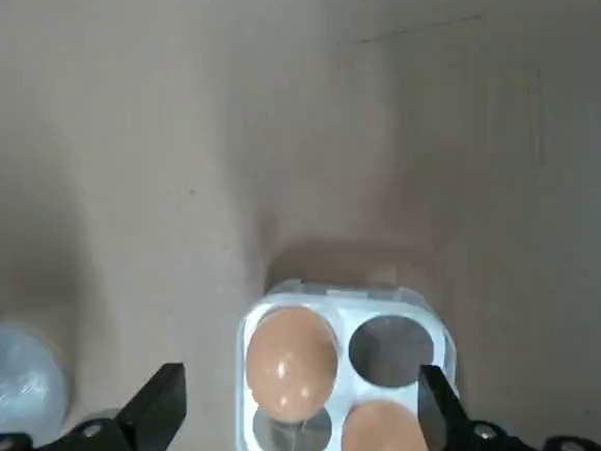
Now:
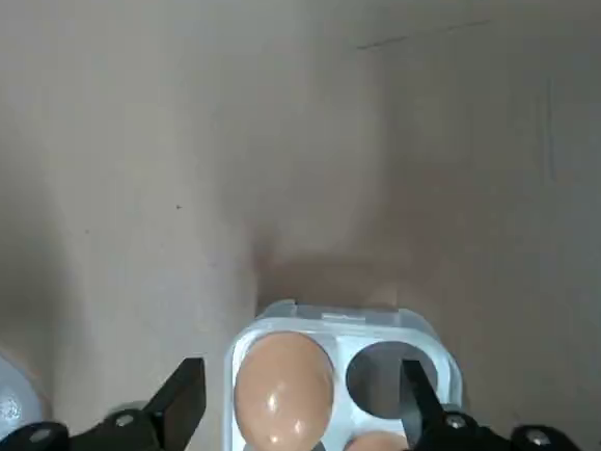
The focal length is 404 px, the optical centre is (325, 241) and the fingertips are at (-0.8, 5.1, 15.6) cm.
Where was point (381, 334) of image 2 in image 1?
[381, 308]
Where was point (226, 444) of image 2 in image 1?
[238, 409]
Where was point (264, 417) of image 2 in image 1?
[273, 383]
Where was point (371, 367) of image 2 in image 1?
[372, 340]
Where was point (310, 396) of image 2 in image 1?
[315, 365]
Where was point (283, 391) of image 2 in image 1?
[291, 360]
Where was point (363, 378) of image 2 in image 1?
[365, 350]
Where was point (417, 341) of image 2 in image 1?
[415, 315]
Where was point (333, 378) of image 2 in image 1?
[337, 349]
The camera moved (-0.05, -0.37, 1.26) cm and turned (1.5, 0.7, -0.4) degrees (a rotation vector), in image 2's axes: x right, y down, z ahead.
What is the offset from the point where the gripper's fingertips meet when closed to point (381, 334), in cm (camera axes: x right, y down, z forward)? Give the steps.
In image 1: (381, 308)
Lens distortion: small
With the camera's turn undone = (381, 308) rotated by (-1.5, -0.7, 0.4) degrees = (376, 319)
Shift in y = 319 - 334 = -15 px
Pixels from centre = 319 - 241 = 78 px
Depth = (focal length × move down - pixels from centre × move ahead) / shift = (404 × (-0.37) - 78 × 1.26) / (-15) = (-149.48 - 98.28) / (-15) = -247.76 / (-15) = 16.5 cm
Right of the camera = (x - centre x) × depth / focal length = (381 - 325) × 16.5 / 404 = 2.3 cm
Down from the camera = (y - centre y) × depth / focal length = (334 - 241) × 16.5 / 404 = 3.8 cm
Offset = (right, down, depth) - fingertips = (2.3, 3.8, 16.5) - (-0.8, 5.1, 15.6) = (3.1, -1.3, 0.9) cm
Is that point where the fingertips would close? maybe
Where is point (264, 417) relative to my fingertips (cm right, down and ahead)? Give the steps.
In image 1: (273, 383)
Lens distortion: small
With the camera's turn undone = (273, 383) rotated by (-1.5, -0.7, 0.4) degrees = (266, 395)
Shift in y = 395 - 417 = -22 px
Pixels from centre = 395 - 241 = 154 px
Depth = (focal length × move down - pixels from centre × move ahead) / shift = (404 × (-0.37) - 154 × 1.26) / (-22) = (-149.48 - 194.04) / (-22) = -343.52 / (-22) = 15.6 cm
Right of the camera = (x - centre x) × depth / focal length = (264 - 325) × 15.6 / 404 = -2.4 cm
Down from the camera = (y - centre y) × depth / focal length = (417 - 241) × 15.6 / 404 = 6.8 cm
Offset = (right, down, depth) - fingertips = (-2.4, 6.8, 15.6) - (-0.8, 5.1, 15.6) = (-1.6, 1.7, 0.0) cm
Is that point where the fingertips would close? maybe
